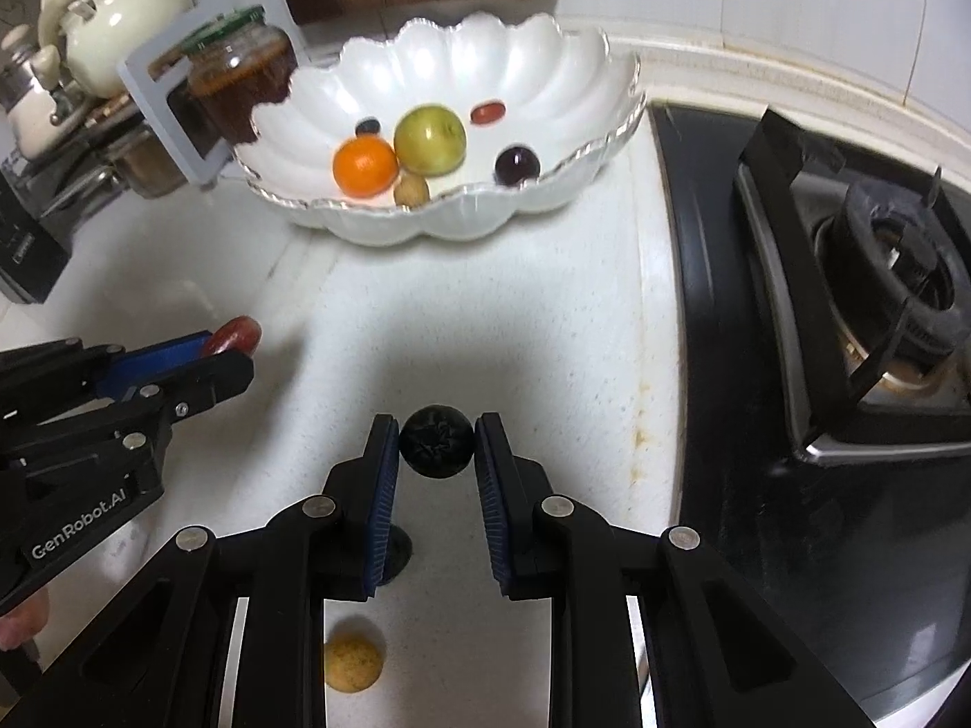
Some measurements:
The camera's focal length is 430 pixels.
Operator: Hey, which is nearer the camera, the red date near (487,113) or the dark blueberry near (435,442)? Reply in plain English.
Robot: The red date near (487,113) and the dark blueberry near (435,442) differ in depth, and the closer of them is the dark blueberry.
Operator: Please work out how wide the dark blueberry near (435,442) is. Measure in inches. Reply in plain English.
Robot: The breadth of the dark blueberry near (435,442) is about 0.9 inches.
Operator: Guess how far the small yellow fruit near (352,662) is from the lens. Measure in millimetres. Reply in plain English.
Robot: The depth of the small yellow fruit near (352,662) is 116 millimetres.
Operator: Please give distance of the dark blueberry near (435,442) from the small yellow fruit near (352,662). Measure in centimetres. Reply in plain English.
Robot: As the crow flies, the dark blueberry near (435,442) to the small yellow fruit near (352,662) is 9.9 centimetres.
